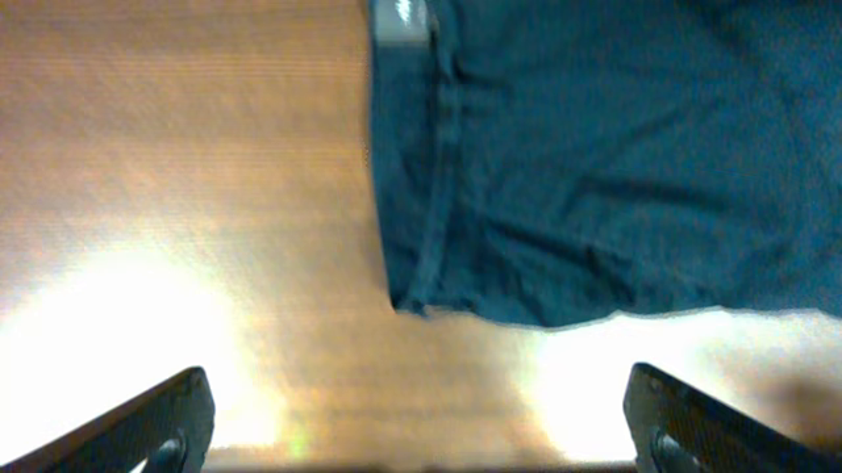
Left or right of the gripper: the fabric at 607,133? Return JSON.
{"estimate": "right"}

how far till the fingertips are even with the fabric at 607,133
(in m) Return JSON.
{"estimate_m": 0.174}

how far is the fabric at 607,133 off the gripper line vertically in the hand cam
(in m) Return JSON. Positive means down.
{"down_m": -0.019}

